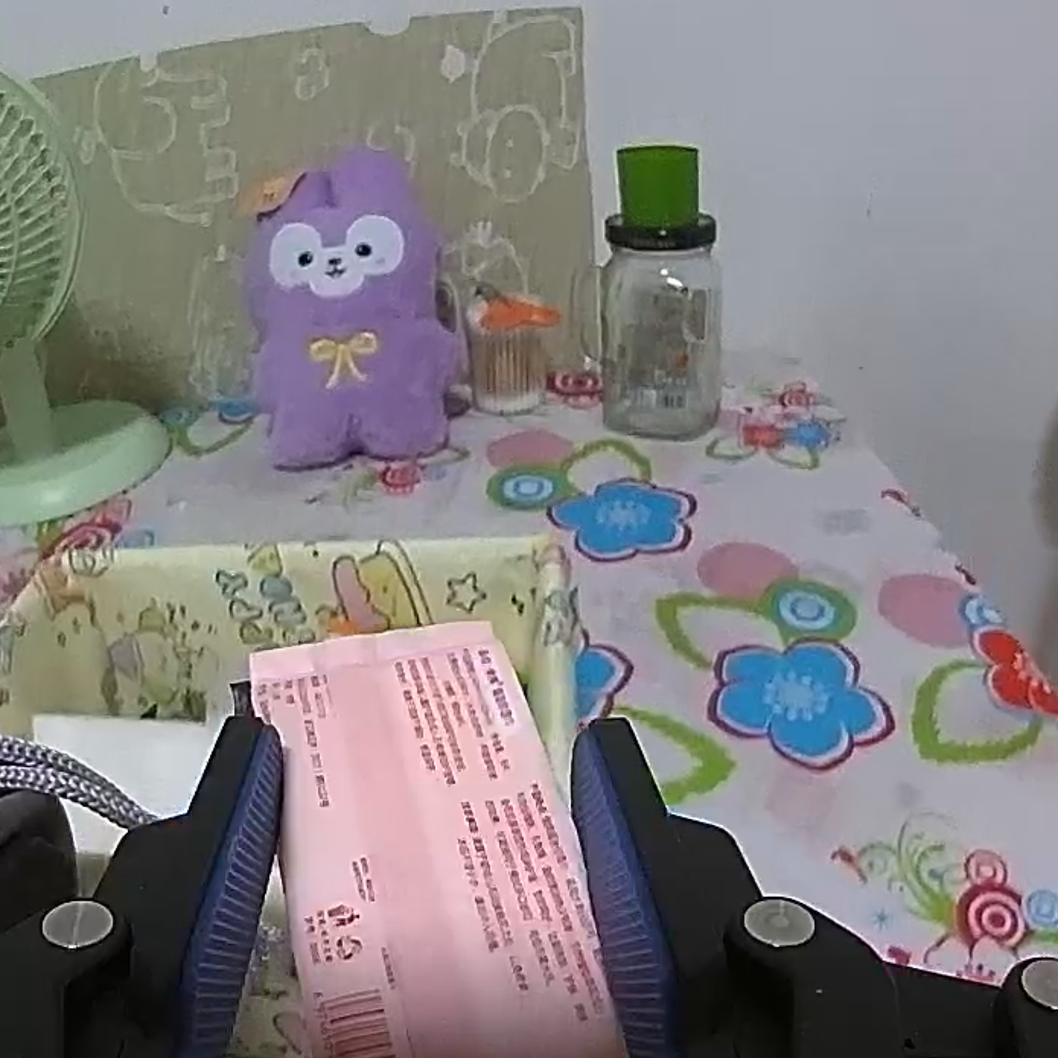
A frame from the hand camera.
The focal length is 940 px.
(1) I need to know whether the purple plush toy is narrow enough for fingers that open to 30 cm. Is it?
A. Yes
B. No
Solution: A
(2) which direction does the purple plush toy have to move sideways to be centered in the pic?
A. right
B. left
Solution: A
